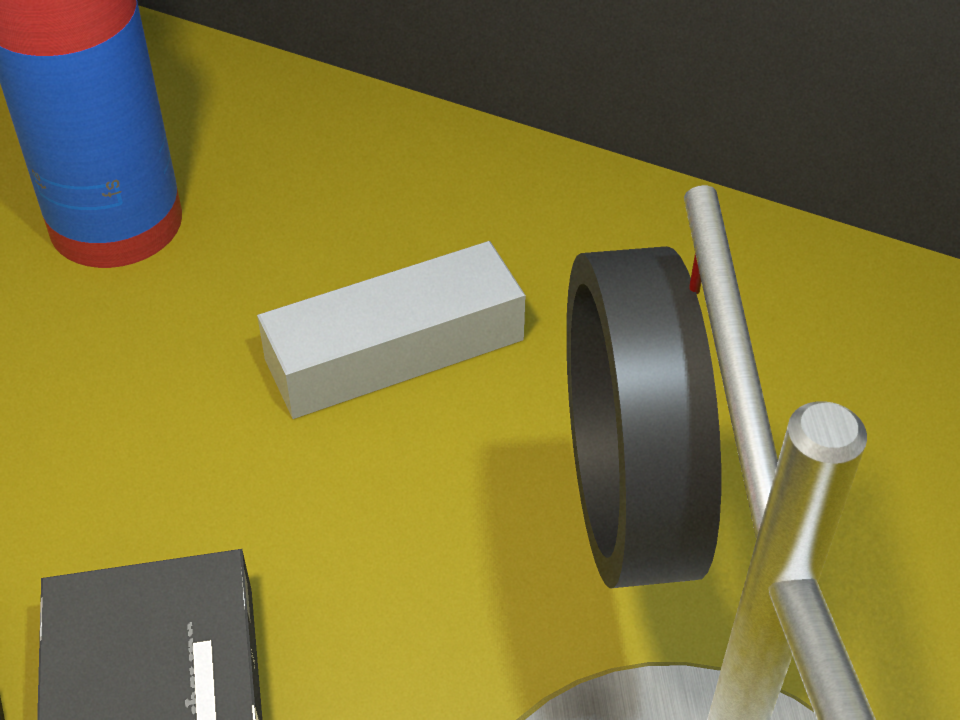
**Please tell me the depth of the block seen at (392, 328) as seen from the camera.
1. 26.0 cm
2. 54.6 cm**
2

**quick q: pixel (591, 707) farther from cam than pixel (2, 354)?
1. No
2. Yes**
1

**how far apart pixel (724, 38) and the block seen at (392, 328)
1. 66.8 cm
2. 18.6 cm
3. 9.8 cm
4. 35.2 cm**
2

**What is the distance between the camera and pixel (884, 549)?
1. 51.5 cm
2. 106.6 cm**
1

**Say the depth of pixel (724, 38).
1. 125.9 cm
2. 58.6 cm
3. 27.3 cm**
2

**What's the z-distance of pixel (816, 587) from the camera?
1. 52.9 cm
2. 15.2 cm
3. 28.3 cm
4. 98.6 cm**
3

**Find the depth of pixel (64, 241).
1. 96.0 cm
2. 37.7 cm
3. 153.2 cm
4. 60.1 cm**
4

